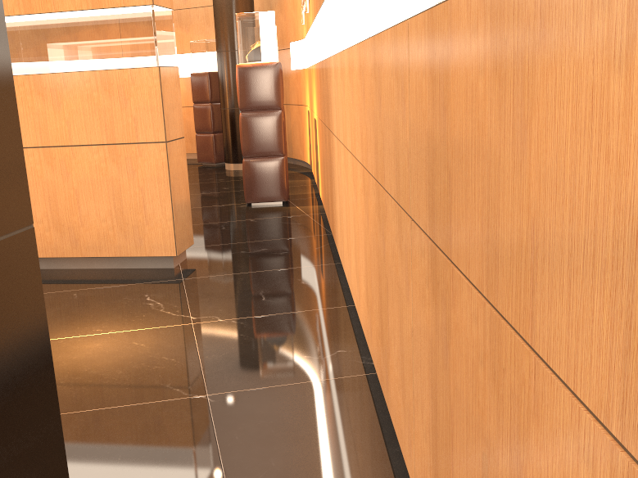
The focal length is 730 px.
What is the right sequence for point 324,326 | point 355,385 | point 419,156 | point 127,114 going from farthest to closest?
1. point 127,114
2. point 324,326
3. point 355,385
4. point 419,156

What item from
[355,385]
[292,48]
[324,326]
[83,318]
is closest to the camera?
[355,385]

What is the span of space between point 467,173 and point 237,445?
1.71 m

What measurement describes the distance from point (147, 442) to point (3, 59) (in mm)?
1486

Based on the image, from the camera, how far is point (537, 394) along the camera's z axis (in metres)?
1.00

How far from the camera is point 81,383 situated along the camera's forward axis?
3.30 m

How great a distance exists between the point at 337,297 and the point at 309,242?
1573 mm

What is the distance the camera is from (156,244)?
527 cm

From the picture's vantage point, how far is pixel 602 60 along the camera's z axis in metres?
0.75

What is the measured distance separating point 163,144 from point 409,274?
135 inches

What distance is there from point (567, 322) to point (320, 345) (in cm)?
283

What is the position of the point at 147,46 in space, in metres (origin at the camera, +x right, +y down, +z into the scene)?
(-1.17, -1.32, 4.96)

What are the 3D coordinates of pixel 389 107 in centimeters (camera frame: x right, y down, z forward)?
(22, -41, 227)

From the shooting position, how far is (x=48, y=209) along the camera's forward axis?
5324 millimetres

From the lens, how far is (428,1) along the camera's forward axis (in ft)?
5.32

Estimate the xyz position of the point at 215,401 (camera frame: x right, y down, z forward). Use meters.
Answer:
(-0.44, 0.69, 3.06)

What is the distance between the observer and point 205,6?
40.8ft

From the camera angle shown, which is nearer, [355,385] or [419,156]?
[419,156]

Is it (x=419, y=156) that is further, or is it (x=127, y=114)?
(x=127, y=114)

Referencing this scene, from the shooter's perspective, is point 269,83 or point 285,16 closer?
point 269,83

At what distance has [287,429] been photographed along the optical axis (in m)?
2.79

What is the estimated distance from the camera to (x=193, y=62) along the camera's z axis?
11814 millimetres

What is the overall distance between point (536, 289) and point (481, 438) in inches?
17.5
